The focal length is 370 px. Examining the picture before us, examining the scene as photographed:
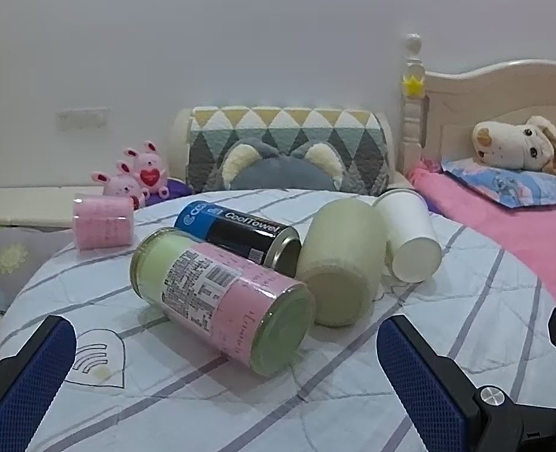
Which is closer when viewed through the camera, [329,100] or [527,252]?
[527,252]

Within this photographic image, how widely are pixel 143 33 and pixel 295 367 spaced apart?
1331 mm

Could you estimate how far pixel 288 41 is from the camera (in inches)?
46.96

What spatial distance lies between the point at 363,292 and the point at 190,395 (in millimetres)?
140

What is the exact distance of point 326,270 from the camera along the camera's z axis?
0.859 feet

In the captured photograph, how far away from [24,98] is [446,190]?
1704mm

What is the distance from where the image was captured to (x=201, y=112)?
120.3 centimetres

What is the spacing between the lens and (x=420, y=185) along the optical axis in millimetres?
1190

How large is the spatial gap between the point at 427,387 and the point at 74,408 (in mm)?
199

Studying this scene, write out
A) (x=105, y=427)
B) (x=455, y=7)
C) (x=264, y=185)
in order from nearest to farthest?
(x=105, y=427)
(x=264, y=185)
(x=455, y=7)

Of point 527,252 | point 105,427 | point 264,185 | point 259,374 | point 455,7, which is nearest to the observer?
point 105,427

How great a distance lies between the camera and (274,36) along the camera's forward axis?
1184 millimetres

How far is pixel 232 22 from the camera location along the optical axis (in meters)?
1.162

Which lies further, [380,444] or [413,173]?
[413,173]

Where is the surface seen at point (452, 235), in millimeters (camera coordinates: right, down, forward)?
(229, 13, 441)

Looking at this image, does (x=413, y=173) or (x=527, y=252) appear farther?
(x=413, y=173)

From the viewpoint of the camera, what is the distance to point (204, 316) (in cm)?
22.0

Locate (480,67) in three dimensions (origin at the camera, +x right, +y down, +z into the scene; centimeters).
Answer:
(83.7, -61.2, 121.4)

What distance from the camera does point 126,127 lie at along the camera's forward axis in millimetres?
1314

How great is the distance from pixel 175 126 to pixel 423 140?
0.915m

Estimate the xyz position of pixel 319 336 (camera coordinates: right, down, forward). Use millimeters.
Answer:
(33, 83, 269)

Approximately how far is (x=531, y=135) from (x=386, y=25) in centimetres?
66.8

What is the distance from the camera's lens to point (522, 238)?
0.781 meters
